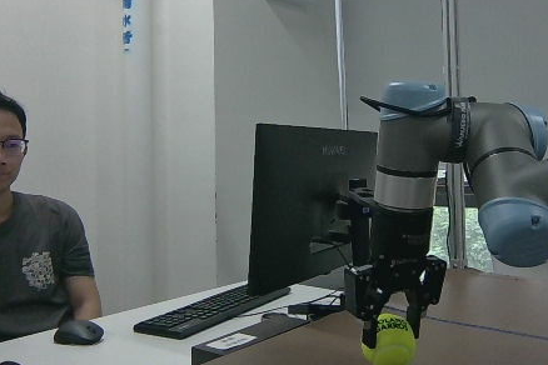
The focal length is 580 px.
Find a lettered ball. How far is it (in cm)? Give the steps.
Location: (395, 346)
Opposite edges: (376, 334), (412, 357)
Apparent size = sqrt((412 - 376)^2 + (357 - 334)^2) = 43 px
Physical size ≈ 5.3 cm
Distance = focal length * physical size / apparent size = 580 * 5.3 / 43 = 71.5 cm
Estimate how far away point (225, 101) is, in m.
2.518
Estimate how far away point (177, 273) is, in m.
2.571
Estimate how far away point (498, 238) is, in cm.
55.9
